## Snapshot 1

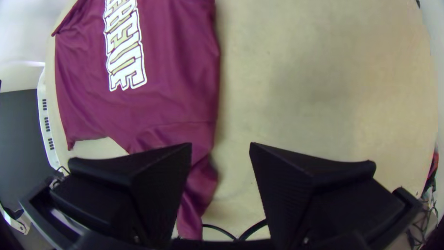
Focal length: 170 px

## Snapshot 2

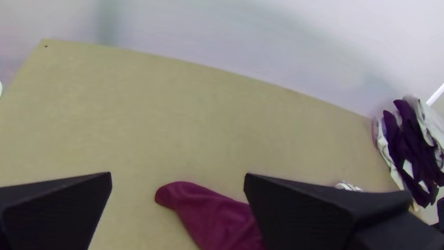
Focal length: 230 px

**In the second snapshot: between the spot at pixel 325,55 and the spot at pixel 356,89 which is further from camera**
the spot at pixel 356,89

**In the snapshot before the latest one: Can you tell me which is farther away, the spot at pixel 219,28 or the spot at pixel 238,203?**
the spot at pixel 238,203

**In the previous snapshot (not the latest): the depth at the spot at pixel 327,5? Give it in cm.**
11.2 centimetres

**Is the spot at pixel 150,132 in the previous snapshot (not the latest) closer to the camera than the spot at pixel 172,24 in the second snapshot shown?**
yes

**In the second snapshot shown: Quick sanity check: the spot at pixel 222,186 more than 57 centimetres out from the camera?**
no

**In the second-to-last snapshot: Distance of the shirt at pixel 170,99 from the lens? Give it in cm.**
18.7 centimetres

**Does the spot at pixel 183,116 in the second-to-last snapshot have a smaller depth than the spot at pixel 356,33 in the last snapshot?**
yes

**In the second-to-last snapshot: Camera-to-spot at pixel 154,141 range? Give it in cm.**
21.2 centimetres

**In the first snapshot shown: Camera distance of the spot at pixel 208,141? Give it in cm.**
18.3 centimetres

